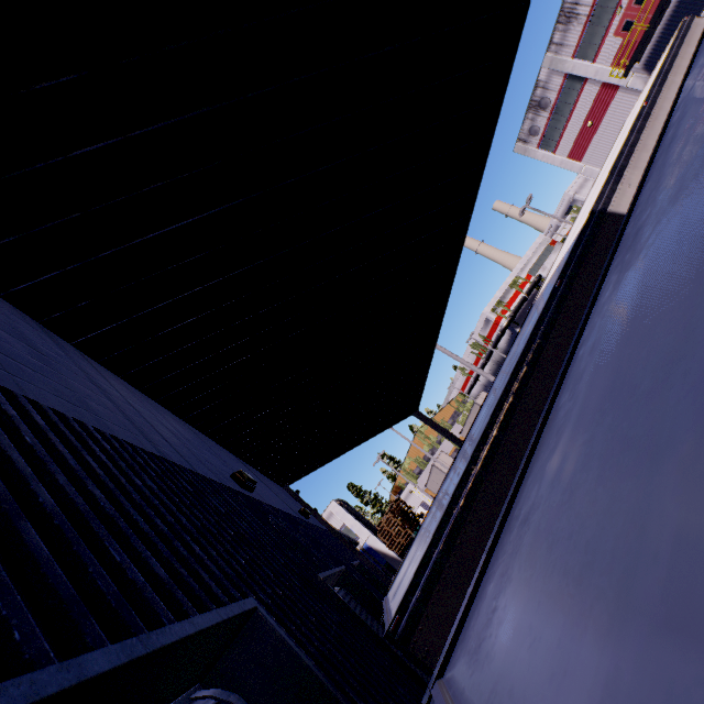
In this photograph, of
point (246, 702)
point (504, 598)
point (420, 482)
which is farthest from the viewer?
point (420, 482)

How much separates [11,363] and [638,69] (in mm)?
43987

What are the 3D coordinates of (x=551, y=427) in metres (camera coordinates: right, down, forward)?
(0.95, 0.36, 1.67)

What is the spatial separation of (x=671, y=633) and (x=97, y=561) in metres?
1.44

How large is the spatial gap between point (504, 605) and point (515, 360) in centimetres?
455

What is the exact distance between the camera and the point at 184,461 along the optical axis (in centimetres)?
357

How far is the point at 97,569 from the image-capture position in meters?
1.09

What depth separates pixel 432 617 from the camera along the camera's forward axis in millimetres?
3318

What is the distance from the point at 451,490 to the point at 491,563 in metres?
3.11

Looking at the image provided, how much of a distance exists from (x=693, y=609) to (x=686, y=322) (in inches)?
29.8

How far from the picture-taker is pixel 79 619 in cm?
87

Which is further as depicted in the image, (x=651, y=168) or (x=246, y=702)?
(x=651, y=168)

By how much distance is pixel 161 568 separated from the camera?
1.39 m

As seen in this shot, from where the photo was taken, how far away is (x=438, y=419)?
69.6 metres

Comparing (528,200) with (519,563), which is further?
(528,200)

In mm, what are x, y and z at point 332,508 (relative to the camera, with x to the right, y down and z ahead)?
(-1981, 16129, 36219)

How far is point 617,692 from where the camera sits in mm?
562

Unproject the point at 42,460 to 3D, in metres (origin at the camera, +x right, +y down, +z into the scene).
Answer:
(-1.24, 0.43, 1.41)

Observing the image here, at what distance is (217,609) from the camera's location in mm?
1315

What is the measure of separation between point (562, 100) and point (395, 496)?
191ft

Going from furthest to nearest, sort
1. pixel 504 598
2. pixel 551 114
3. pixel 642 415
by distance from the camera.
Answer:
1. pixel 551 114
2. pixel 504 598
3. pixel 642 415

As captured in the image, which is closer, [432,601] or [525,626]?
[525,626]

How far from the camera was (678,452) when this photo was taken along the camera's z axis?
0.72 meters
